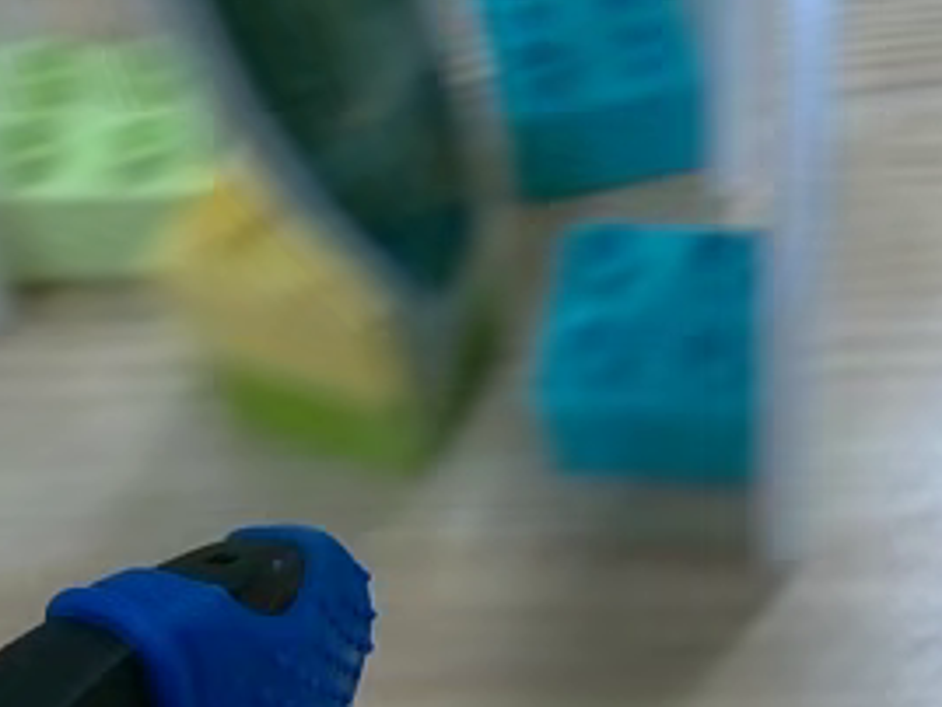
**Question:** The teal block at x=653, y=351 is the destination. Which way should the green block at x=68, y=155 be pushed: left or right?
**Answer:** Right.

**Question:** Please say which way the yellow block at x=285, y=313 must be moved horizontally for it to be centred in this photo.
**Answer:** Right.

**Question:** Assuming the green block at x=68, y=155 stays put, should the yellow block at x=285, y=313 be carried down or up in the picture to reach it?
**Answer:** Up.

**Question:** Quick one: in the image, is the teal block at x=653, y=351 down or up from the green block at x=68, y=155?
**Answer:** Down.

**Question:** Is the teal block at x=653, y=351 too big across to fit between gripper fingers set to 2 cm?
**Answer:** Yes.

